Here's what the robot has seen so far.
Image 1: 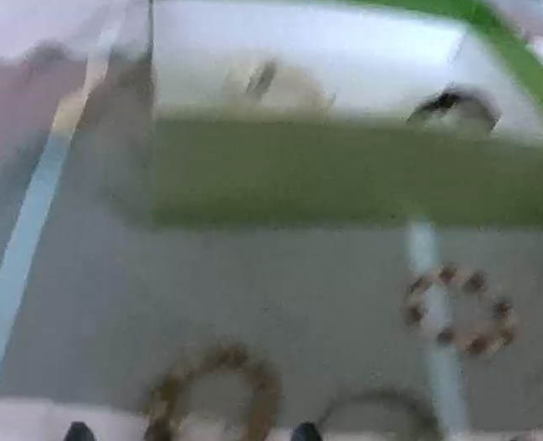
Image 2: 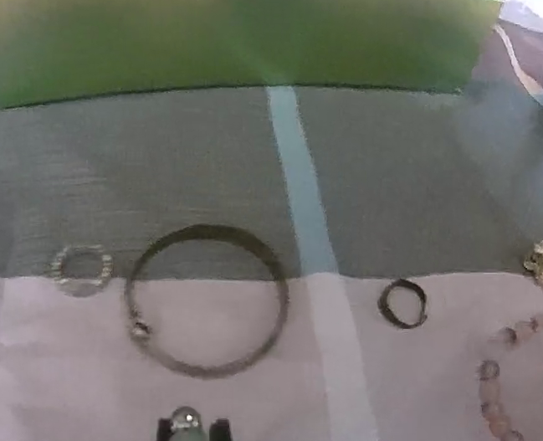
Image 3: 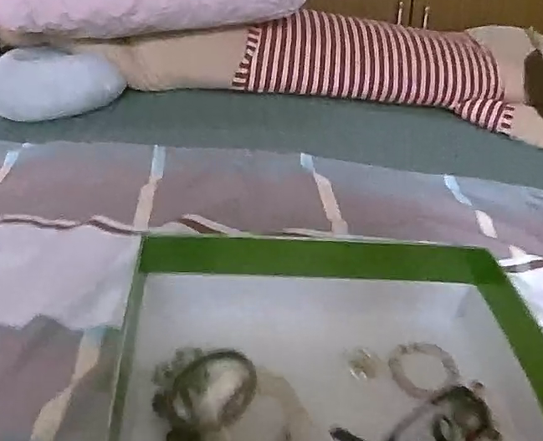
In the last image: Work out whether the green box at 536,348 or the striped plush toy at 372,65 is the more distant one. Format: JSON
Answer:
{"result": "striped plush toy"}
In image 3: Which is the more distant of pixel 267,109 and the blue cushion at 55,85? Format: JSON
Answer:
{"result": "pixel 267,109"}
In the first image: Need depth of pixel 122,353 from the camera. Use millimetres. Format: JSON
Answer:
{"result_mm": 203}
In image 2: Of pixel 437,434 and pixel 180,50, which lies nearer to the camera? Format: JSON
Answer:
{"result": "pixel 437,434"}
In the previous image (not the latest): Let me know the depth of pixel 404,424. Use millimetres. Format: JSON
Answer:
{"result_mm": 164}
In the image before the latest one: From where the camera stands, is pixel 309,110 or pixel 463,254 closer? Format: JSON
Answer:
{"result": "pixel 463,254"}
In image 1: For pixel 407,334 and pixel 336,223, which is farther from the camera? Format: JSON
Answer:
{"result": "pixel 336,223"}
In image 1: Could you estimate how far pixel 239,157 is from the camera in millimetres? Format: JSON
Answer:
{"result_mm": 225}
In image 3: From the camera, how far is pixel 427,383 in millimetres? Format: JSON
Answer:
{"result_mm": 352}
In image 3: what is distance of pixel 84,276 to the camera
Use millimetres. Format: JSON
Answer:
{"result_mm": 417}
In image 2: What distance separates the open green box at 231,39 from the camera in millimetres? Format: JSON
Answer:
{"result_mm": 239}
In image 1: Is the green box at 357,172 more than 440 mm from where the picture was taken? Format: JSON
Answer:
{"result": false}
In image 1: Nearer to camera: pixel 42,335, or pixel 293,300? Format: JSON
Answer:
{"result": "pixel 42,335"}
